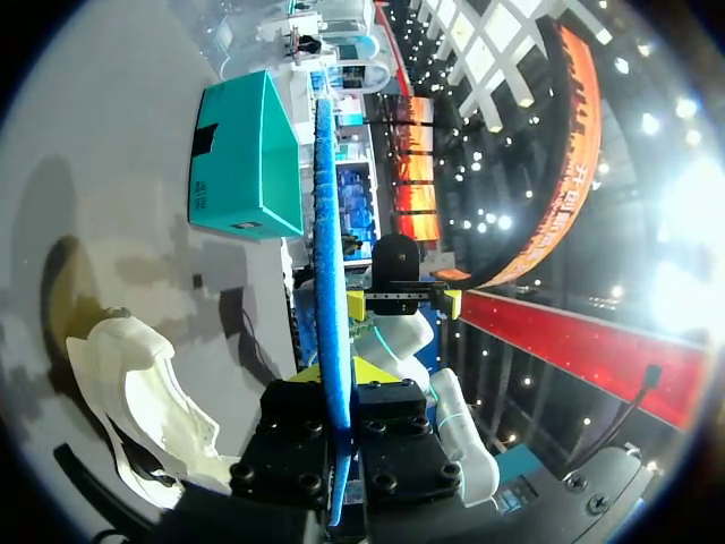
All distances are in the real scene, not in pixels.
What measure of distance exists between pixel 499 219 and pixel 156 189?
20.268ft

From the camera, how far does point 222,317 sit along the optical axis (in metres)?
0.434

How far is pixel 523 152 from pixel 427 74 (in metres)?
4.579

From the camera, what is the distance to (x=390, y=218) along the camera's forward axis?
6.905 meters

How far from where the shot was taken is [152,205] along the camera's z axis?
237 millimetres

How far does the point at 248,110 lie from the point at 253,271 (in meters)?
0.429

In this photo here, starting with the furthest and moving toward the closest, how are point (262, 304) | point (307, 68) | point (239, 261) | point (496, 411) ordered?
point (496, 411), point (307, 68), point (262, 304), point (239, 261)

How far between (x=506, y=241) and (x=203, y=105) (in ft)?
19.291

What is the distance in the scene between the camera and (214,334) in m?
0.390

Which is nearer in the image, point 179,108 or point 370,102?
point 179,108

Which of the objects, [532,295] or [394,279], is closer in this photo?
[394,279]

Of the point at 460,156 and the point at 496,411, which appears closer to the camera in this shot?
the point at 496,411

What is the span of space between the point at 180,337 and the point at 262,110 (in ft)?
1.285

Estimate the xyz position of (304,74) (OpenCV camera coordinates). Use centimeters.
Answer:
(-117.6, -469.6, 423.5)

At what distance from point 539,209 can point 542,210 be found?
0.247 ft

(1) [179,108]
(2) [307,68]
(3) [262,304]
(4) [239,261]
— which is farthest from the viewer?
(2) [307,68]

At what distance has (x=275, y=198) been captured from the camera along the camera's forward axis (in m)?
0.686

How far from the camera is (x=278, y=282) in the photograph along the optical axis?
0.864 metres

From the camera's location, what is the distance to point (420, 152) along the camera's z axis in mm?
6608

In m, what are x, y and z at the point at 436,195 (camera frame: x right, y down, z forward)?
(2.561, -2.295, 6.820)

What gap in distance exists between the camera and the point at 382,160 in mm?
6607

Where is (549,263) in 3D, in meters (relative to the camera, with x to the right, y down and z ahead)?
(4.279, -0.145, 3.920)

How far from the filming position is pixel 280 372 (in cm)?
74.7
